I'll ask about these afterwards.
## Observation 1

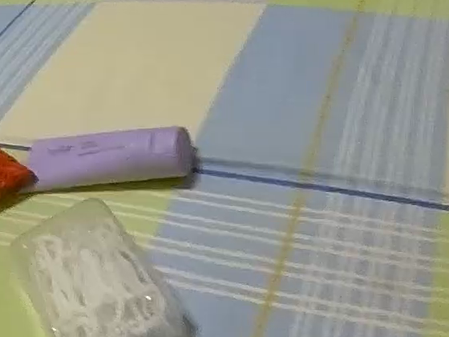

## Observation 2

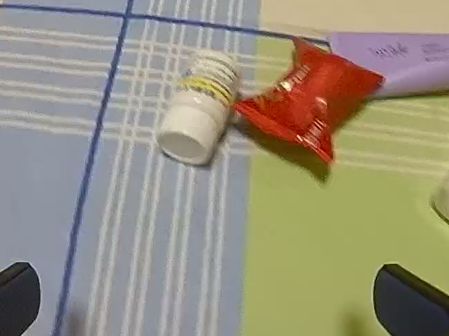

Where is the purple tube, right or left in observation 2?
Right.
